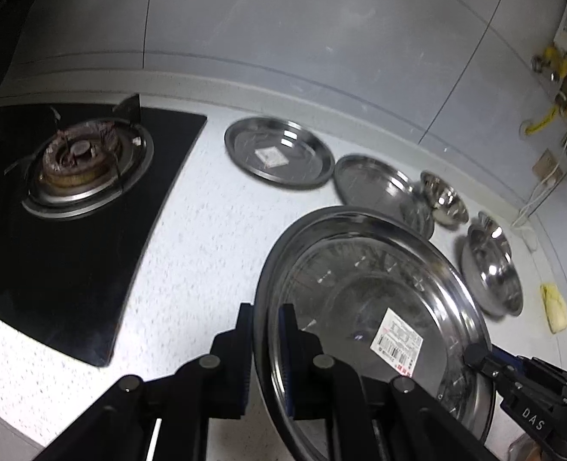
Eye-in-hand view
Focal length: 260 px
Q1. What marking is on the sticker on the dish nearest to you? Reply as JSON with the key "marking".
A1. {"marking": "barcode"}

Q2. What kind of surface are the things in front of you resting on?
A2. They are on a pale, speckled kitchen counter.

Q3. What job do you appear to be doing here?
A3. Handling metal dishes

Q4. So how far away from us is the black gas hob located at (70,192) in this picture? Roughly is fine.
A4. 23 cm.

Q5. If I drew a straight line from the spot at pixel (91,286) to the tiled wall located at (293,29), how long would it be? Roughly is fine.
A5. 46 cm.

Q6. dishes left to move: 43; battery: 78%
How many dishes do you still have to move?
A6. 43 dishes

